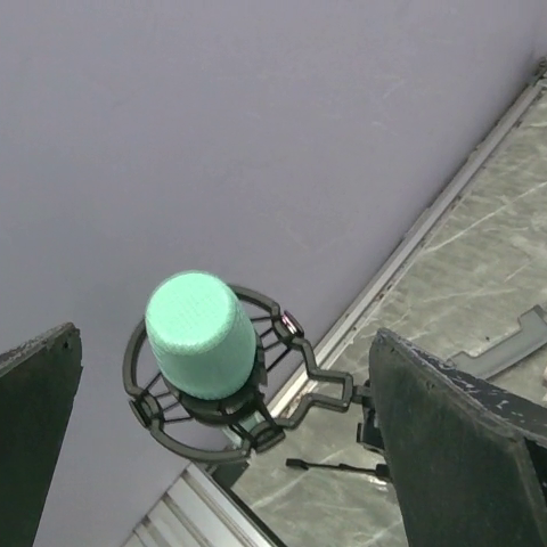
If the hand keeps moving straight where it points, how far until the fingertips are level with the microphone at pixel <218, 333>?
1.9 centimeters

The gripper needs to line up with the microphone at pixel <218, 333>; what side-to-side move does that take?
left by 0.5 centimeters

